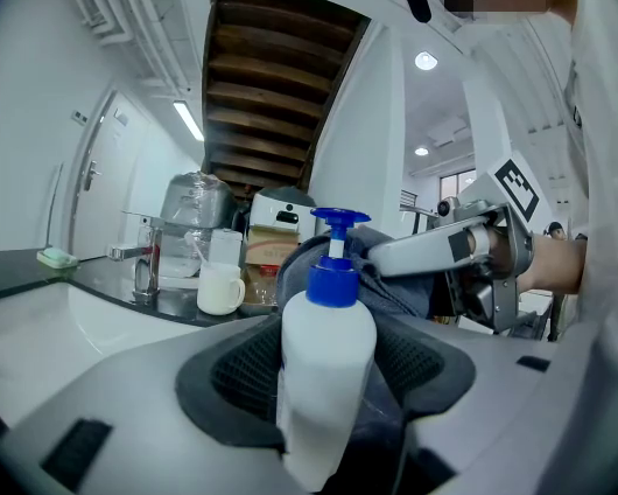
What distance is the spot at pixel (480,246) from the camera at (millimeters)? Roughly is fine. ~100 millimetres
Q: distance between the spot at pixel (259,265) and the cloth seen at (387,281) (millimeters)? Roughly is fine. ~981 millimetres
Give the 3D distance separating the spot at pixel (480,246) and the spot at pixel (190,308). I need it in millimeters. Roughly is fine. ~464 millimetres
